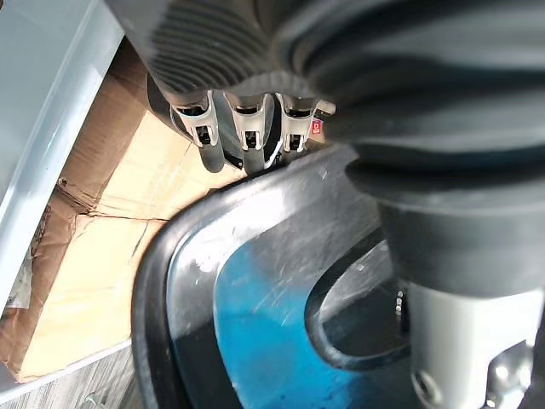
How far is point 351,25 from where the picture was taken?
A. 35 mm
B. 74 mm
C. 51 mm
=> C.
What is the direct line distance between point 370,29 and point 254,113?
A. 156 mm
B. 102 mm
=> B.
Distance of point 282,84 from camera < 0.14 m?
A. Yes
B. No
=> A.
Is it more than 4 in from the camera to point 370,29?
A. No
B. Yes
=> A.
